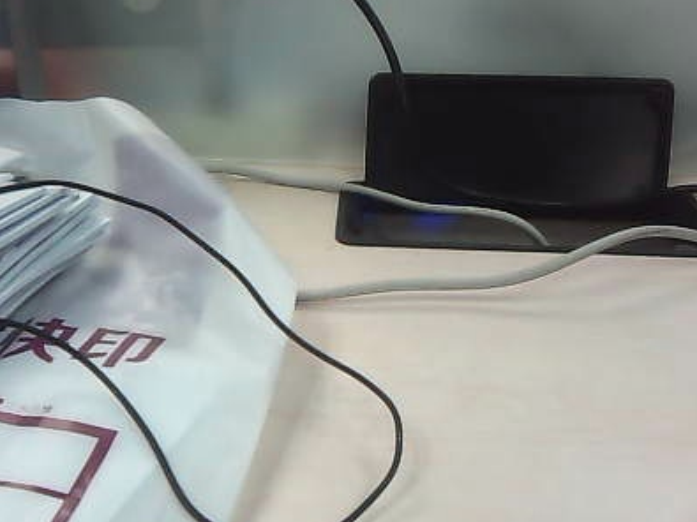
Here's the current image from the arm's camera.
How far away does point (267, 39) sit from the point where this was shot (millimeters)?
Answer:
626mm
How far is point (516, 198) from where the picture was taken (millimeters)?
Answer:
610mm
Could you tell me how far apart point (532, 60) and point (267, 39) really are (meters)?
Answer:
0.203m
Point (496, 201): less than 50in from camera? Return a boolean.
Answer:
true
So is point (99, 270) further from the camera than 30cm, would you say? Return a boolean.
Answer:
true
